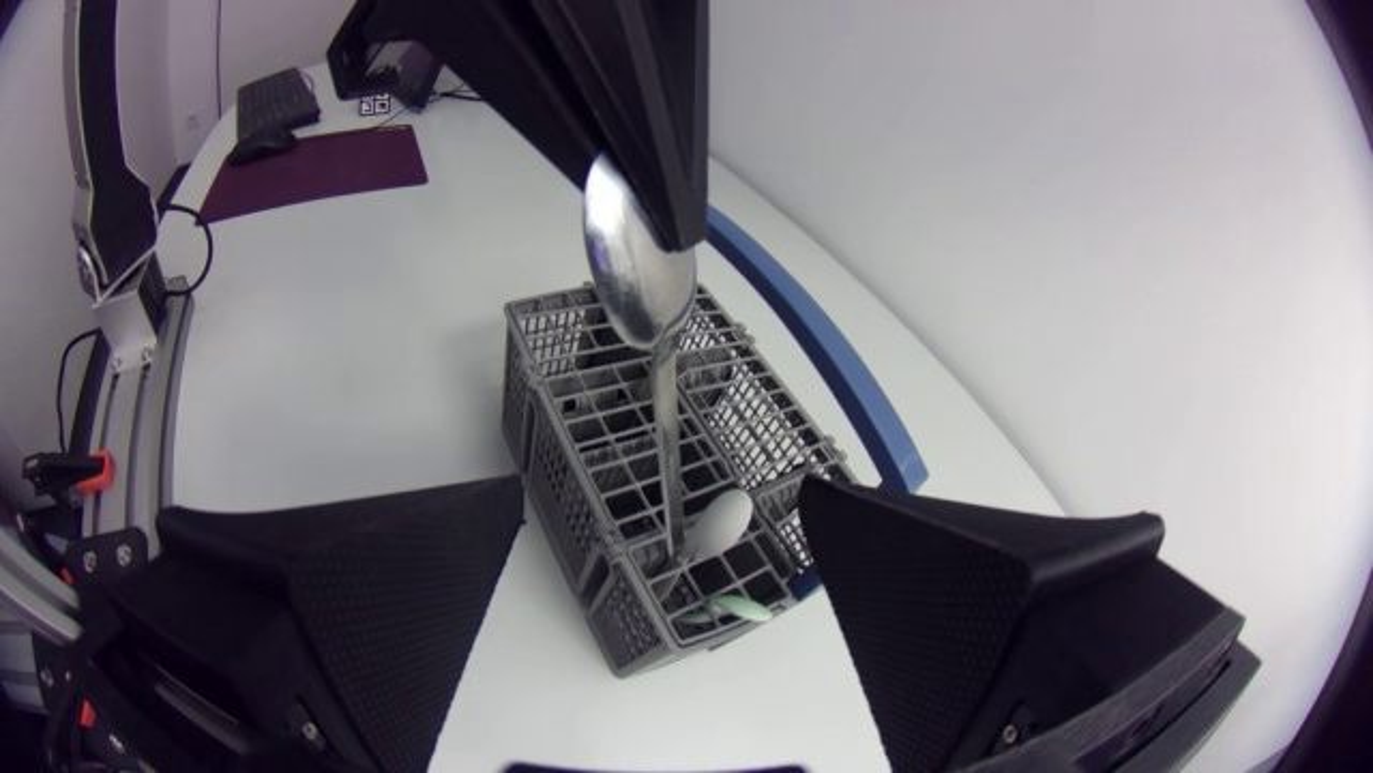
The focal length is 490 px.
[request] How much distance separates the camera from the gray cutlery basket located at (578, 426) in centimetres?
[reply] 24.5 cm
